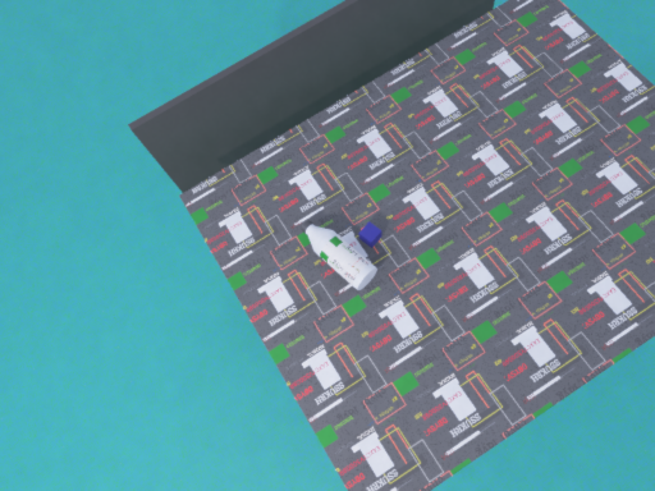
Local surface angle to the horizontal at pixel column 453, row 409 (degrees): 0°
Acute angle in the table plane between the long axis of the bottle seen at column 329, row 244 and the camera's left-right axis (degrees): 44°
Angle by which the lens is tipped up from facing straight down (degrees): 22°
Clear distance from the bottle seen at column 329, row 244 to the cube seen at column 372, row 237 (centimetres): 3.4 centimeters
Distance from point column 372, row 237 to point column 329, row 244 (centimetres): 10.2 centimeters
